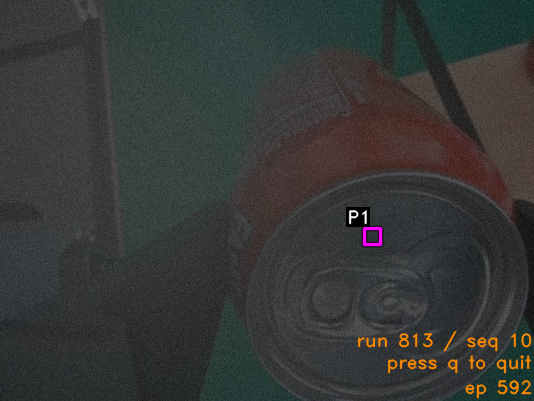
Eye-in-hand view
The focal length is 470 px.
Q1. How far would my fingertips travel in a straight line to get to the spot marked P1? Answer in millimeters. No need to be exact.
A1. 23 millimetres

